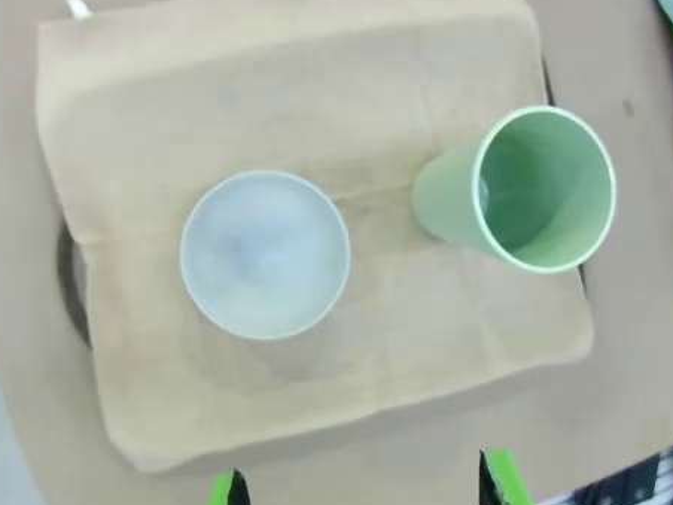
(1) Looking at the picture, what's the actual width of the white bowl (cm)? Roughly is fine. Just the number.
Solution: 12
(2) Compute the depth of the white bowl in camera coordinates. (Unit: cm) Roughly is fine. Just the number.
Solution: 40
